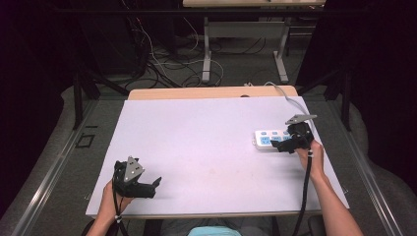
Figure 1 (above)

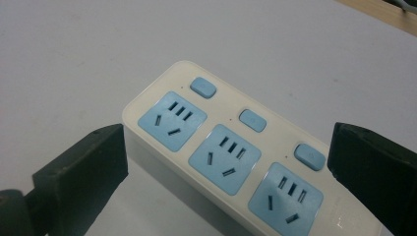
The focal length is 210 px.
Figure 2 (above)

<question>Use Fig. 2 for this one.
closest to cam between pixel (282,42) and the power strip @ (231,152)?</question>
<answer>the power strip @ (231,152)</answer>
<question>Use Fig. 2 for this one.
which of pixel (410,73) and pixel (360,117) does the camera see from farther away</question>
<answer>pixel (410,73)</answer>
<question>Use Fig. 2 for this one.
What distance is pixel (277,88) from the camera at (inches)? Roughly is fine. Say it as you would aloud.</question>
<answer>eight inches</answer>
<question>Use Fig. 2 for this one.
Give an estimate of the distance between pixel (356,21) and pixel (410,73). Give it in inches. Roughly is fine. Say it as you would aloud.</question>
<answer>three inches</answer>
